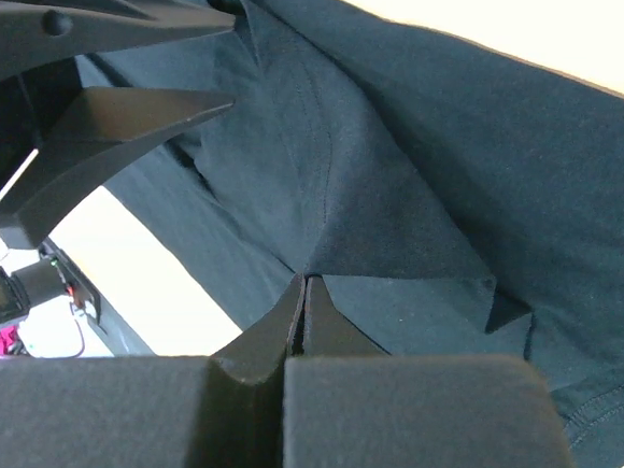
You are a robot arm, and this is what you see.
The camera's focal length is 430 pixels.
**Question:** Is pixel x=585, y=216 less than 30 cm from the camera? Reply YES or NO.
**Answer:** YES.

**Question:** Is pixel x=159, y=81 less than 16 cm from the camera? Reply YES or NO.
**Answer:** NO.

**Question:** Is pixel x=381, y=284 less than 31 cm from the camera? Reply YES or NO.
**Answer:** YES.

